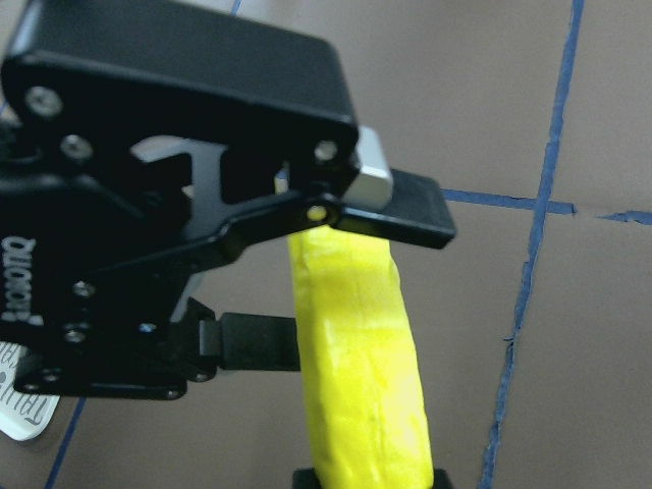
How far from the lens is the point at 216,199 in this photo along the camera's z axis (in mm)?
126

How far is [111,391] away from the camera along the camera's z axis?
0.17 meters

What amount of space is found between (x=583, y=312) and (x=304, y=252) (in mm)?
274

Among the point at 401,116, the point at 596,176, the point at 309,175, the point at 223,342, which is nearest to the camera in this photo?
the point at 309,175

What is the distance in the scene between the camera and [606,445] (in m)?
0.31

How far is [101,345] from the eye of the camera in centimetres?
15.2

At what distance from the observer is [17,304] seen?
13.2cm

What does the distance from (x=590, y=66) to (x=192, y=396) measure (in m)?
0.46

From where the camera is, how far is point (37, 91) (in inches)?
3.50

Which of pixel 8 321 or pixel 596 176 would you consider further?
pixel 596 176

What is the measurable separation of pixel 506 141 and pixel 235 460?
36.1cm

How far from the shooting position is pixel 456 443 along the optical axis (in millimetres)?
346

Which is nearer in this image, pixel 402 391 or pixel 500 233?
pixel 402 391

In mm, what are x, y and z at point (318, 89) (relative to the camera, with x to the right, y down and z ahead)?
(-2, -35, 107)

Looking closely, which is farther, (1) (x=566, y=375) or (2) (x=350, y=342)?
(1) (x=566, y=375)

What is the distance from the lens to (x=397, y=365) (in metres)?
0.14

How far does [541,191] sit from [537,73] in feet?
0.37

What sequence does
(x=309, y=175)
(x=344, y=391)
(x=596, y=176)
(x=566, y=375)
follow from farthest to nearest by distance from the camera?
(x=596, y=176) > (x=566, y=375) > (x=344, y=391) > (x=309, y=175)

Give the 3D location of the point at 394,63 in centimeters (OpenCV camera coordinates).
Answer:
(6.8, -18.2, 47.7)

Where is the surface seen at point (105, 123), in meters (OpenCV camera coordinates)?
(-0.046, -0.024, 0.097)

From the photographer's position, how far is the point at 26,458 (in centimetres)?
49.5

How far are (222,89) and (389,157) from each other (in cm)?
36.1

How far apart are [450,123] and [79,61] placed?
0.39 meters
